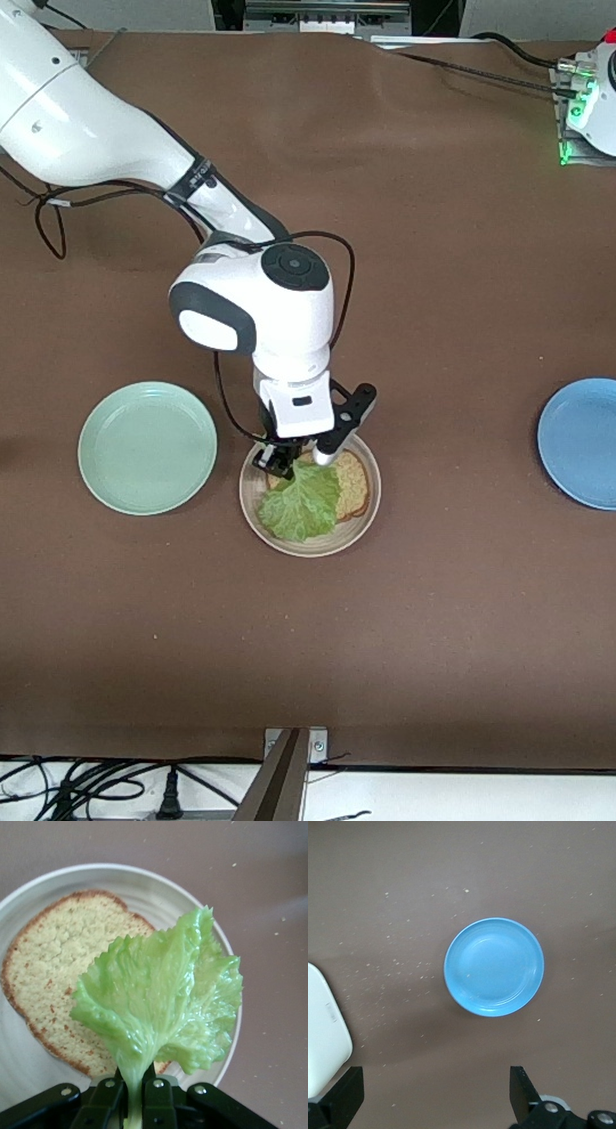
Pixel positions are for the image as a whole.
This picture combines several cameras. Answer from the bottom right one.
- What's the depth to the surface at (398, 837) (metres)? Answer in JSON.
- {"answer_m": 0.460}
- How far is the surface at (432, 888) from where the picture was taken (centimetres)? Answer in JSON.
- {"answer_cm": 48.1}
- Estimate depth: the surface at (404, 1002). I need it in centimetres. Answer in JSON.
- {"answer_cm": 51.5}
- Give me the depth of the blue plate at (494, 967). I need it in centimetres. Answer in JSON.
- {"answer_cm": 51.1}
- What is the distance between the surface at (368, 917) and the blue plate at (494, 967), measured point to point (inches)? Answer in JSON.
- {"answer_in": 10.6}
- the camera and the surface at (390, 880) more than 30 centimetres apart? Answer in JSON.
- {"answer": true}
